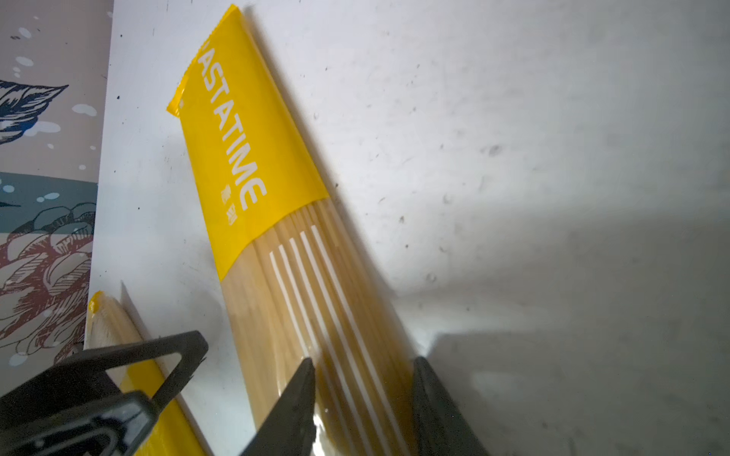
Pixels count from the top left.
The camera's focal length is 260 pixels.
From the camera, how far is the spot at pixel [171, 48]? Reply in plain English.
I'd say 0.258 m.

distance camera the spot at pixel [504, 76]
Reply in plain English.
Depth: 0.087 m.

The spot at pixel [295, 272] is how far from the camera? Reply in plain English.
Somewhere near 0.111 m.

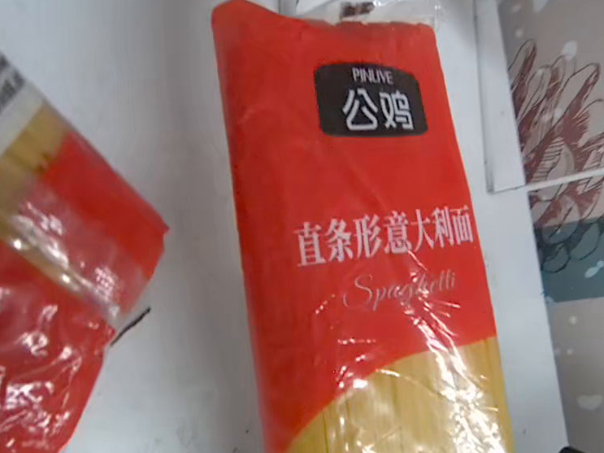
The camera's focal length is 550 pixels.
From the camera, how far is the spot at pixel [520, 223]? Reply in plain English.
I'd say 0.561 m.

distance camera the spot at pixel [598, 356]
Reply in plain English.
Depth: 0.616 m.

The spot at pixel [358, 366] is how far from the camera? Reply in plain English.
Somewhere near 0.165 m.

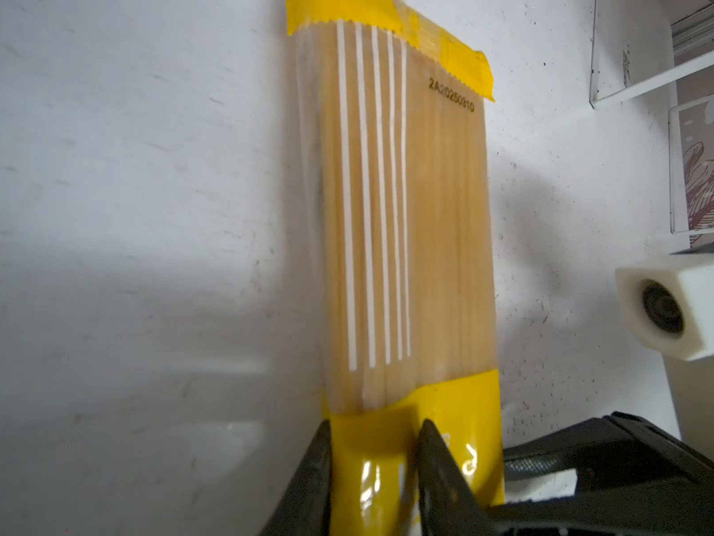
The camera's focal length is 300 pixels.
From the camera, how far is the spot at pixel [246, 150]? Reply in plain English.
I'd say 0.096 m.

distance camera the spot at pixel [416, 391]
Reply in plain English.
Depth: 0.094 m.

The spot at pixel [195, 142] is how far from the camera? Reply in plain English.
Somewhere near 0.089 m.

